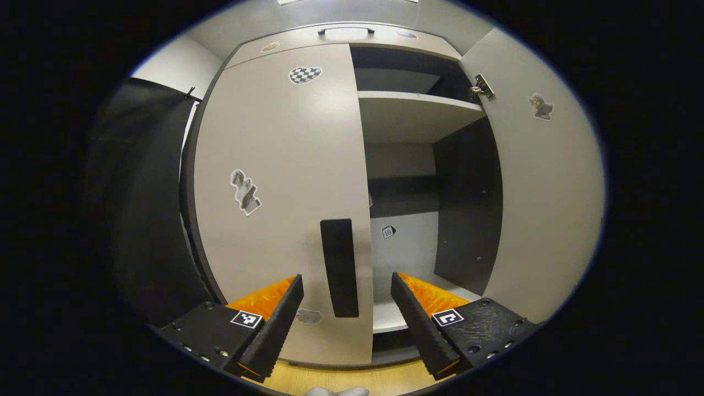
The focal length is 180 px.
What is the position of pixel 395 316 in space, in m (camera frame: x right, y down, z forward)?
(0.098, 0.279, 0.288)

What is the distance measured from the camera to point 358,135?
206 millimetres

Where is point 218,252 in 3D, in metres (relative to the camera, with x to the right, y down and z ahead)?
(-0.202, 0.090, 0.205)

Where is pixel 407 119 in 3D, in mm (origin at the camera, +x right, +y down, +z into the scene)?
(115, -180, 297)

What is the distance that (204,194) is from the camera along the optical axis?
0.651 feet

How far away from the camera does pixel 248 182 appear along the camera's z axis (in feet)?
0.66

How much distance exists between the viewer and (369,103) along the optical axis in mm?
234

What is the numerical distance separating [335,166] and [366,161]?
1.092 feet

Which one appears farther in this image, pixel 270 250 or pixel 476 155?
pixel 476 155

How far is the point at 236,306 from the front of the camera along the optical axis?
2.99 inches

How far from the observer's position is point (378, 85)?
36.7cm

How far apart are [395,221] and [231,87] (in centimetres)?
56.9

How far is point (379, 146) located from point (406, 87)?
0.739ft

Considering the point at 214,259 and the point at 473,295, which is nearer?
the point at 214,259

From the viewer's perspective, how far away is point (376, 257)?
0.54 m

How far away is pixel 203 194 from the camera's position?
0.20m

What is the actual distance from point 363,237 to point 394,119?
259 millimetres

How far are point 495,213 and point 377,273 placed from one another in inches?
16.85

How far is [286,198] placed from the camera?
0.20 m

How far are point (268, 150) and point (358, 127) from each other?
12.0 centimetres
